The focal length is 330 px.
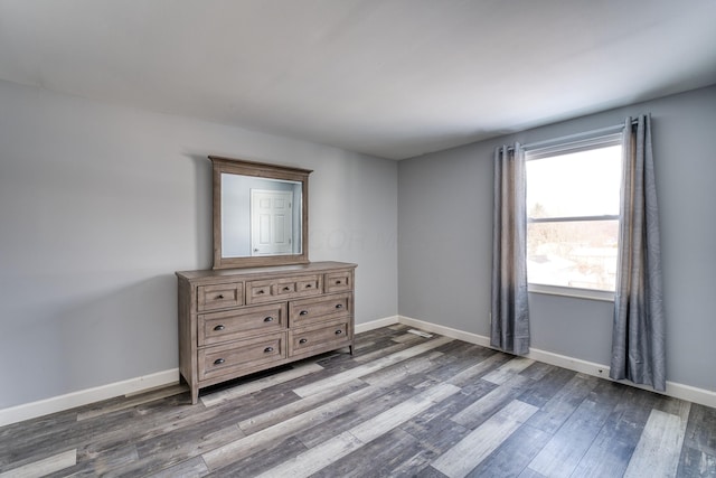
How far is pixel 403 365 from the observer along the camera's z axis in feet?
10.7

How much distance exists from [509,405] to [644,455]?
79cm

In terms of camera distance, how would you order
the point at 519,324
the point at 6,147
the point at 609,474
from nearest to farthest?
the point at 609,474 → the point at 6,147 → the point at 519,324

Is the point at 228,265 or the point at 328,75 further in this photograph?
the point at 228,265

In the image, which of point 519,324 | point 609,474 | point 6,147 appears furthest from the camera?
point 519,324

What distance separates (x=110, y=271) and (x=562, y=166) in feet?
13.9

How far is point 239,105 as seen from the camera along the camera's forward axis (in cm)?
272

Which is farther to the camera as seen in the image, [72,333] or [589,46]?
[72,333]

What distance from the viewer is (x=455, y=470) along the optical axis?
1831 mm

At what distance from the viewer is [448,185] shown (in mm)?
4184

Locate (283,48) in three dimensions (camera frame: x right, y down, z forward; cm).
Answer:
(-43, -110, 189)

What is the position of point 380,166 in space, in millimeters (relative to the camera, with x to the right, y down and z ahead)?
(326, -1034, 4629)

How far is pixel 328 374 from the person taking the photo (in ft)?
10.1

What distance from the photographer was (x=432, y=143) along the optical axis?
154 inches

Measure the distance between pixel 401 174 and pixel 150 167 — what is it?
3150mm

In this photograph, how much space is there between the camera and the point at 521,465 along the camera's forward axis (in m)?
1.88

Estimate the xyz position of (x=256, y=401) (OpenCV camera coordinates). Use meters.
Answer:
(-0.80, 1.28, 2.57)

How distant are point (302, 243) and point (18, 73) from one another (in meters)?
2.51

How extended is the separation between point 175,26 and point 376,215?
3.24 metres

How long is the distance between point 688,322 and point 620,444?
1.21 metres

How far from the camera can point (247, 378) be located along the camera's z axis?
2.96 metres

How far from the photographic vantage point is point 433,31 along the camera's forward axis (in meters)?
1.74
